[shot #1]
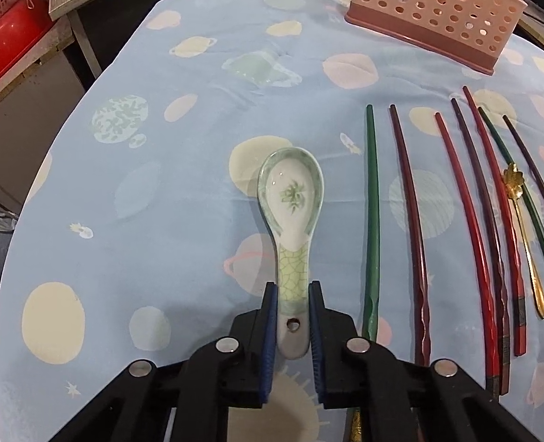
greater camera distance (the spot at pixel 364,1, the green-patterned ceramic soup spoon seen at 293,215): spot at pixel 364,1
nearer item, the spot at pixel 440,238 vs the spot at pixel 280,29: spot at pixel 440,238
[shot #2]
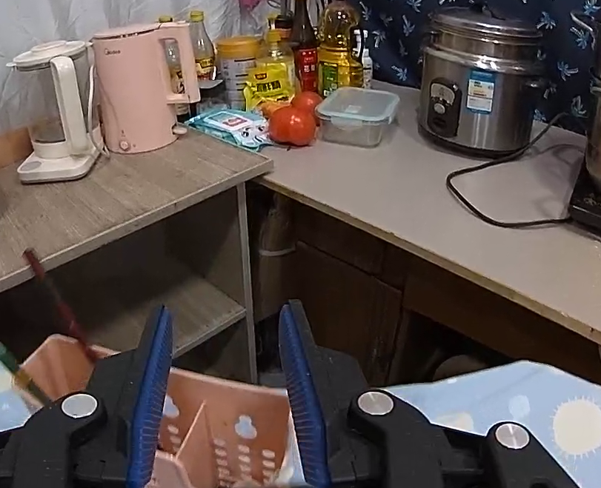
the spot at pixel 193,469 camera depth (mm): 278
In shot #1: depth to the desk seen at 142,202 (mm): 168
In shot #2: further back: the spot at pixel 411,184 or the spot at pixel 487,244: spot at pixel 411,184
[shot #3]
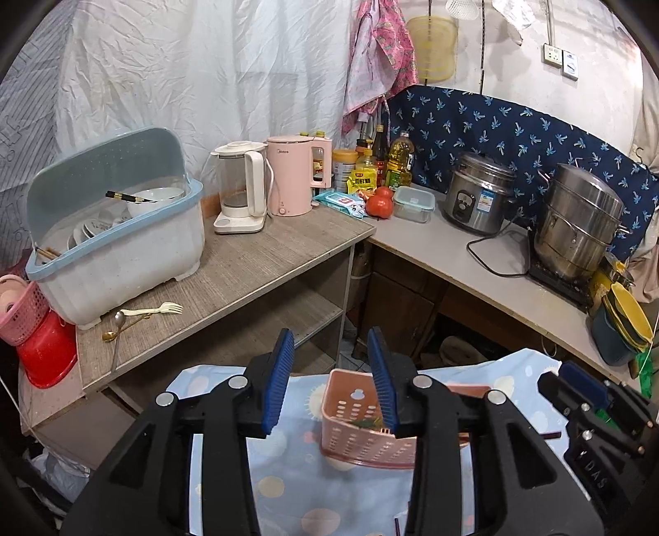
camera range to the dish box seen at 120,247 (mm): 318
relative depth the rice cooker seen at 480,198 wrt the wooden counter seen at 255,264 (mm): 168
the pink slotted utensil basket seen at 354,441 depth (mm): 224
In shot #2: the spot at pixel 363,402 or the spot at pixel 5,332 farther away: spot at pixel 5,332
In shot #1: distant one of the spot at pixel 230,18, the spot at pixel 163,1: spot at pixel 163,1
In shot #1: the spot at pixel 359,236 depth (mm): 157
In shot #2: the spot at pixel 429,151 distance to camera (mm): 865
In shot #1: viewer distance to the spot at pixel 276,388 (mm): 125
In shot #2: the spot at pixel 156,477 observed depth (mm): 248
